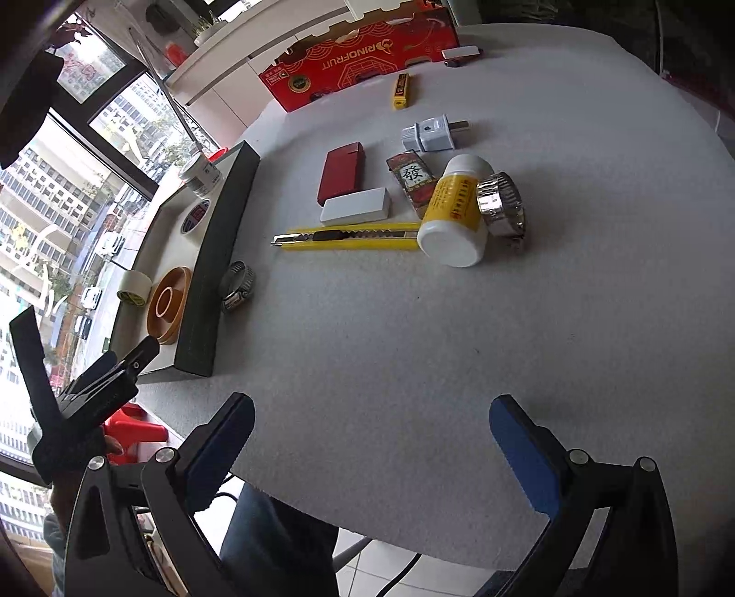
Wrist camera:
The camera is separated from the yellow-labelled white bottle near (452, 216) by 4.8 inches.
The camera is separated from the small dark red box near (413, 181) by 6.9 inches.
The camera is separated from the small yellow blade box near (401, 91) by 9.5 inches.
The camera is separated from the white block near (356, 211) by 7.2 inches.
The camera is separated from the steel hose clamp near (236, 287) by 8.3 inches.
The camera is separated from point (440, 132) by 6.9 inches.
